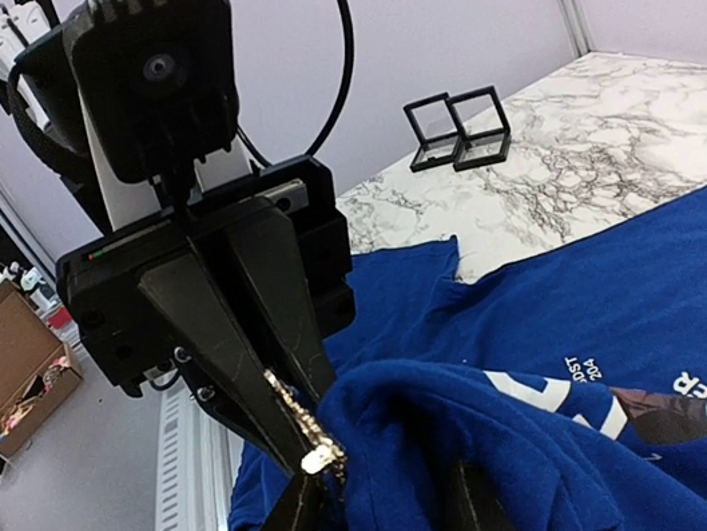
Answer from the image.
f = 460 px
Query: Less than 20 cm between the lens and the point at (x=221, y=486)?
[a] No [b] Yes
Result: a
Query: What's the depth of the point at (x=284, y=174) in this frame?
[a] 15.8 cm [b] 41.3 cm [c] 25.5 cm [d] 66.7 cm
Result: a
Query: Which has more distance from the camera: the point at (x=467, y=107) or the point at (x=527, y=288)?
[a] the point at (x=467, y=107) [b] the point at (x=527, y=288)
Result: a
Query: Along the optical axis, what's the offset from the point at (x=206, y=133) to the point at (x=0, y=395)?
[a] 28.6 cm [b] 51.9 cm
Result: b
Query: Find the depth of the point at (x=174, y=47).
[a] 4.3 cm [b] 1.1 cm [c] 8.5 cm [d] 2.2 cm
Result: c
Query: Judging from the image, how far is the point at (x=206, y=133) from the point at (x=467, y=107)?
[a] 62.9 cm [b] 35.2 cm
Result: a
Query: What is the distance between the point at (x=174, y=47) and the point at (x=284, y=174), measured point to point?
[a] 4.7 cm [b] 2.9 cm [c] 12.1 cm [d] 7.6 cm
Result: d
